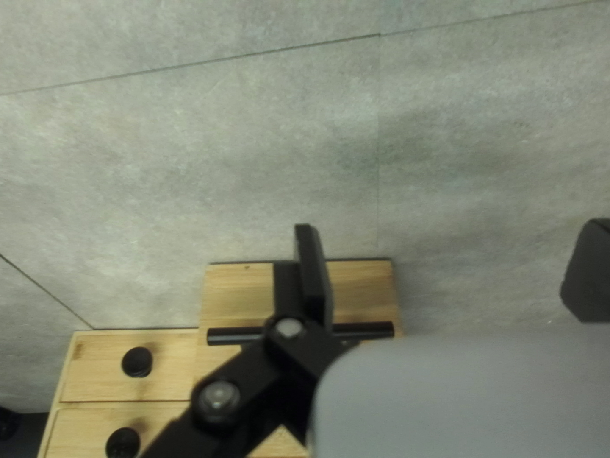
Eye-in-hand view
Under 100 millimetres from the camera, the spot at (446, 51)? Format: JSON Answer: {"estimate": false}
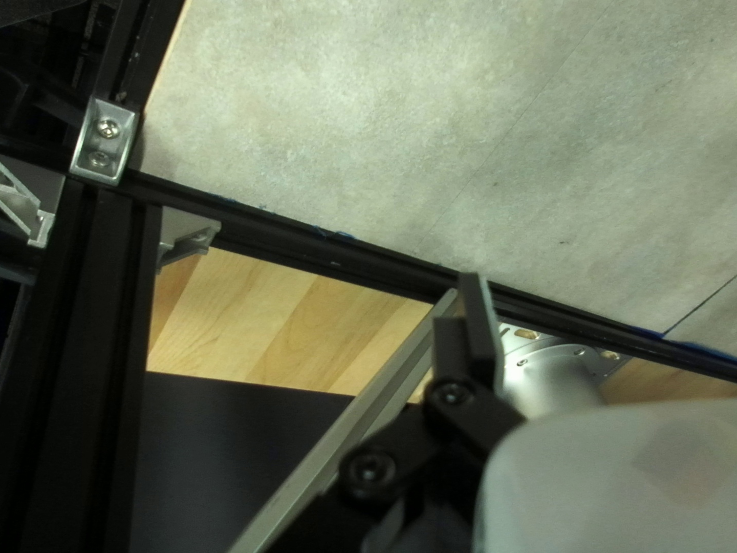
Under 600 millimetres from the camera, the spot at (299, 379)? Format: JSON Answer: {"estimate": true}
